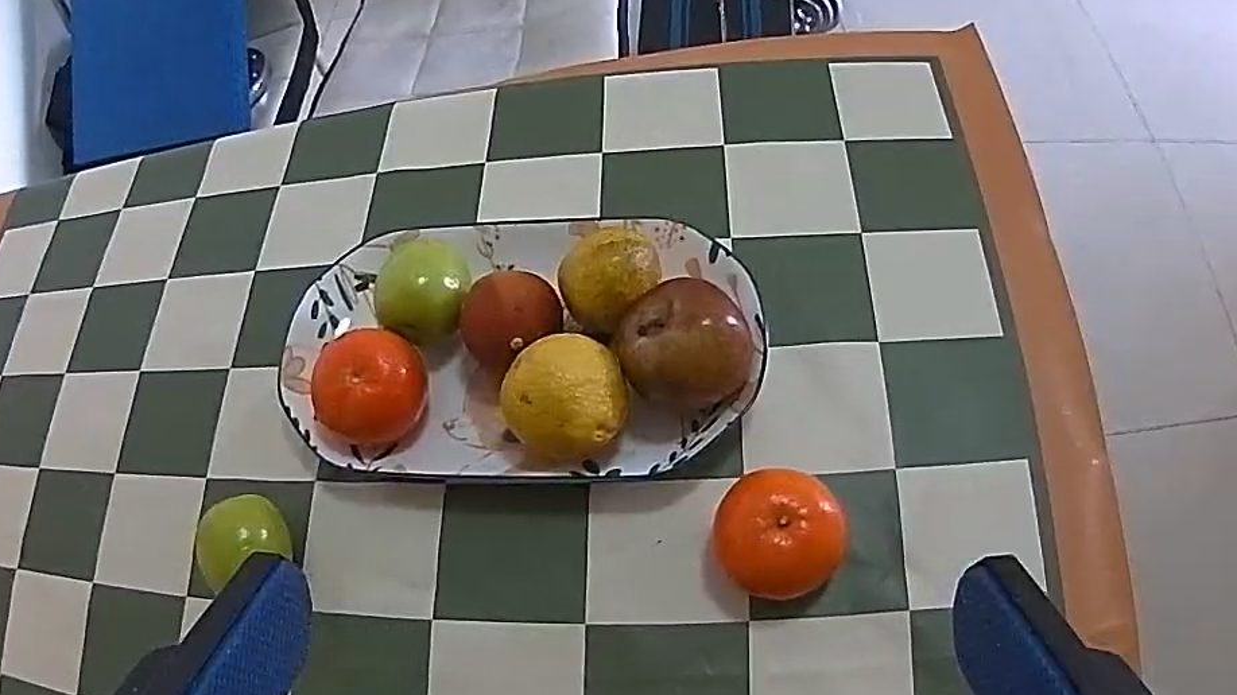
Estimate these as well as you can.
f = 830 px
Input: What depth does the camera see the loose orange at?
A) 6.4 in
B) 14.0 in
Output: B)
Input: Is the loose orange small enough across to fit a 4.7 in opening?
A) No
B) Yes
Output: B)
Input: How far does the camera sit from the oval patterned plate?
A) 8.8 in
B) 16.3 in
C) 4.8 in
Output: B)
